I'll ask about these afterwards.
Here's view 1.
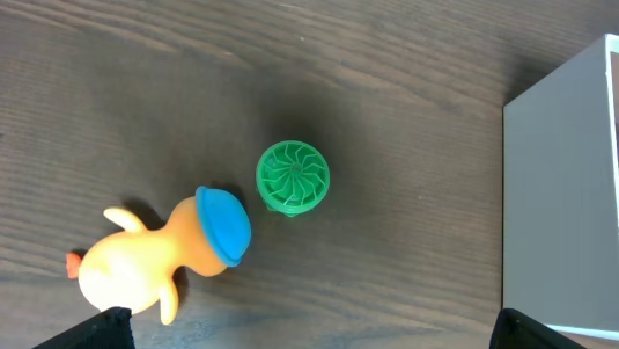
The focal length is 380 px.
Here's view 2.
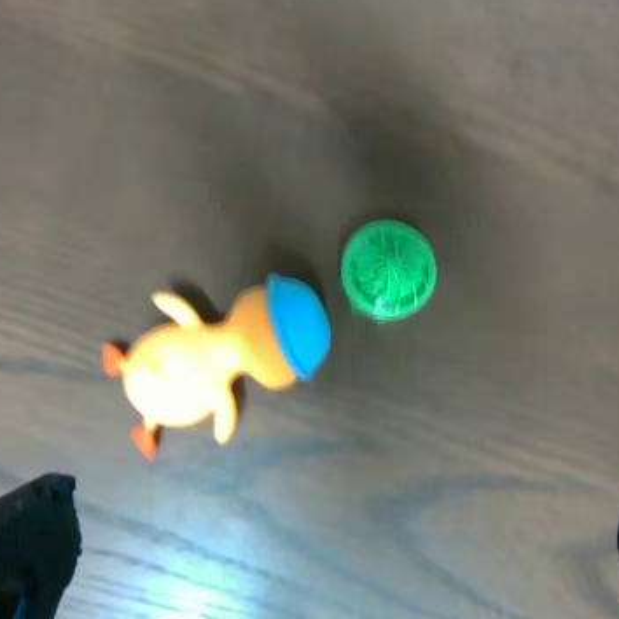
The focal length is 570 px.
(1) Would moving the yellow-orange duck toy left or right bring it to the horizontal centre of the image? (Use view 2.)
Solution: Right
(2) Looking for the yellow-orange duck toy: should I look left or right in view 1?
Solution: Left
